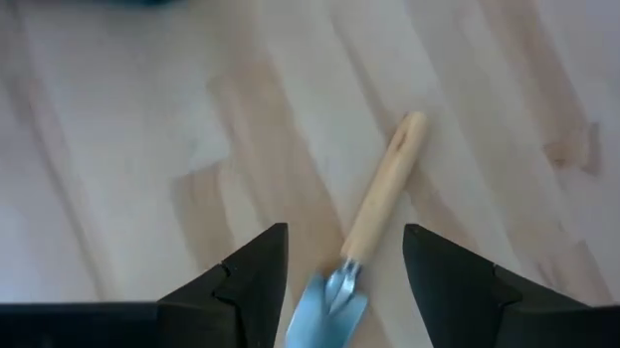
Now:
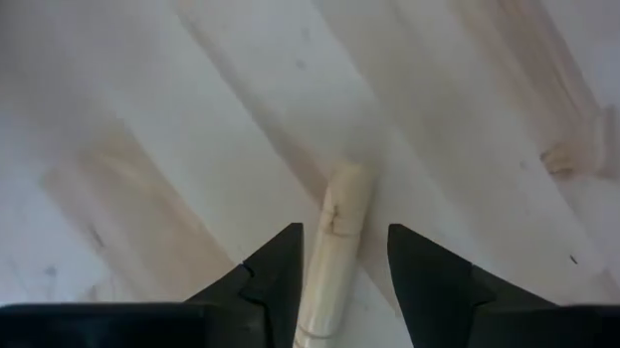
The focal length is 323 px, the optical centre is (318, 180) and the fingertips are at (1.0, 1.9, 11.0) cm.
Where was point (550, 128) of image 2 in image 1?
[553, 129]
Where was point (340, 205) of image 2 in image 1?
[406, 138]
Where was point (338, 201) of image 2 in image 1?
[405, 135]
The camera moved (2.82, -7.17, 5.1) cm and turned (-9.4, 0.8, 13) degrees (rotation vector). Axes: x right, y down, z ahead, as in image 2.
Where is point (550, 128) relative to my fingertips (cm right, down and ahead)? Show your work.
Match in image 1: (553, 129)
Lens distortion: small
Corrected for the turn = (553, 129) rotated by (9.4, -0.8, -13) degrees = (534, 19)
Shift in y = 19 - 128 = -109 px
Pixels from centre = 19 - 180 = -161 px
Depth = (focal length * move down - pixels from centre * move ahead) / shift = (323 * (-7.17) - (-161) * 5.1) / (-109) = (-2315.91 - (-821.1)) / (-109) = -1494.81 / (-109) = 13.7 cm
Right of the camera ≈ 10.0 cm
Down from the camera ≈ -2.3 cm
Offset = (right, down, depth) - fingertips = (10.0, -2.3, 13.7) - (1.0, 1.9, 11.0) = (9.0, -4.2, 2.7) cm
Would closing now pinch that exact spot? no
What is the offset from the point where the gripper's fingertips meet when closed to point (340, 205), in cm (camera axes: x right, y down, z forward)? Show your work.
Match in image 1: (406, 138)
Lens distortion: small
Corrected for the turn = (406, 138) rotated by (9.4, -0.8, -13) degrees = (386, 64)
Shift in y = 64 - 205 = -141 px
Pixels from centre = 64 - 180 = -116 px
Depth = (focal length * move down - pixels from centre * move ahead) / shift = (323 * (-7.17) - (-116) * 5.1) / (-141) = (-2315.91 - (-591.6)) / (-141) = -1724.31 / (-141) = 12.2 cm
Right of the camera = (x - centre x) * depth / focal length = (340 - 318) * 12.2 / 323 = 0.8 cm
Down from the camera = (y - centre y) * depth / focal length = (205 - 180) * 12.2 / 323 = 0.9 cm
Offset = (right, down, depth) - fingertips = (0.8, 0.9, 12.2) - (1.0, 1.9, 11.0) = (-0.2, -1.0, 1.2) cm
Would closing now pinch that exact spot? no
